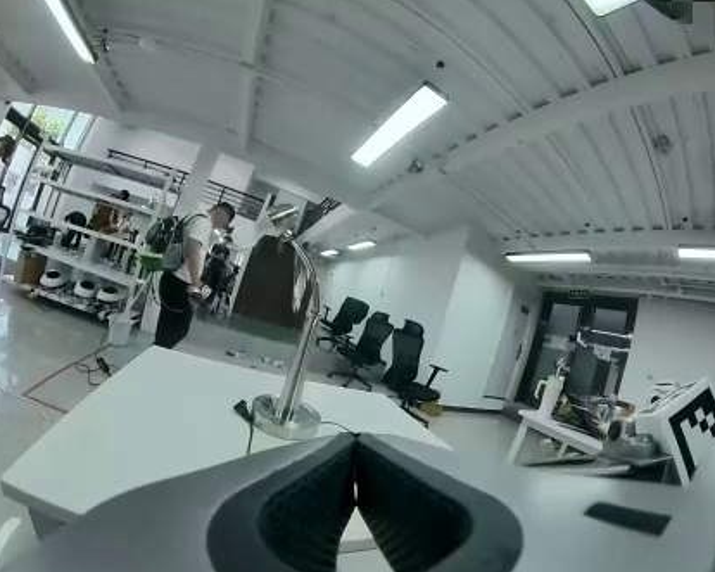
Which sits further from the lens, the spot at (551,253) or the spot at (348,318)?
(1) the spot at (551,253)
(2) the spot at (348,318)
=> (2) the spot at (348,318)
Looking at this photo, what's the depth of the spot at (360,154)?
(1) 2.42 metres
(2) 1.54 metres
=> (1) 2.42 metres
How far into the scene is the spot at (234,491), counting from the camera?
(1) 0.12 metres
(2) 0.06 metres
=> (2) 0.06 metres
